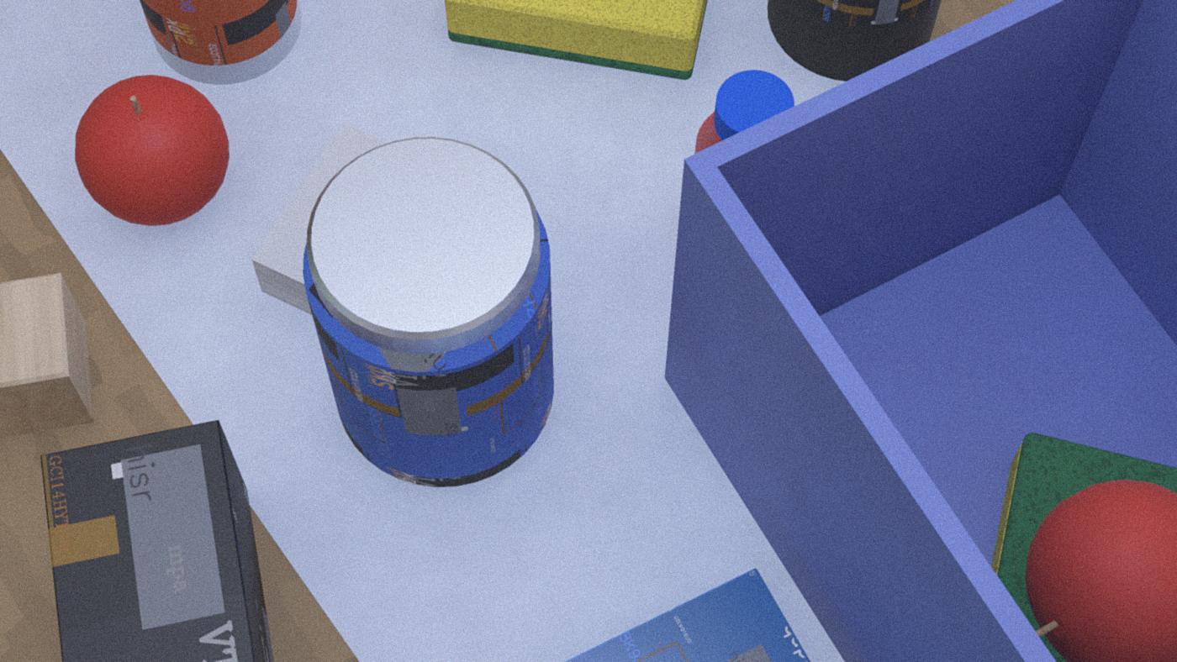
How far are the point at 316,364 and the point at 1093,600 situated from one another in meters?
0.327

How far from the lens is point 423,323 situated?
0.659 m

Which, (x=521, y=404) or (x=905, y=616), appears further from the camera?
(x=521, y=404)

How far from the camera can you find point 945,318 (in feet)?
2.642

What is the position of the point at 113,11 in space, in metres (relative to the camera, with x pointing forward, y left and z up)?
(0.878, 0.216, 0.145)

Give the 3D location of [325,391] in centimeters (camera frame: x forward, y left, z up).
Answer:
(79.3, 10.8, -2.5)

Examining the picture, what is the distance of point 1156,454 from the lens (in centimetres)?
77.8

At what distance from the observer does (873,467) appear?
0.610 meters

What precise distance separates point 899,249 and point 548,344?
0.159 m

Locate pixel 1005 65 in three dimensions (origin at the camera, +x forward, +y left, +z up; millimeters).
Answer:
(694, -150, 95)

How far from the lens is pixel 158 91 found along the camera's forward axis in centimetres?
79.1

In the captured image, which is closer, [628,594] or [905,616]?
[905,616]

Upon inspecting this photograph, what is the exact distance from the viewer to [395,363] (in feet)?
2.206

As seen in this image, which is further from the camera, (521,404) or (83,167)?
(83,167)

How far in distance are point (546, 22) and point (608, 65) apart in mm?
38

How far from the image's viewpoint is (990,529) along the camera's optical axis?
0.763 meters

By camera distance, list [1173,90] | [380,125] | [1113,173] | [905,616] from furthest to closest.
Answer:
[380,125] > [1113,173] > [1173,90] > [905,616]

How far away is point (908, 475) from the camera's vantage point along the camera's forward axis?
0.593 meters

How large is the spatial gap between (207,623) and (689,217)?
0.220 m

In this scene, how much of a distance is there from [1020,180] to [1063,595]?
7.96 inches

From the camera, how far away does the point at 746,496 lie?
30.03 inches

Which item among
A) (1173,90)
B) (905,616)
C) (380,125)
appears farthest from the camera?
(380,125)

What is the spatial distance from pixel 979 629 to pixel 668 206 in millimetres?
296
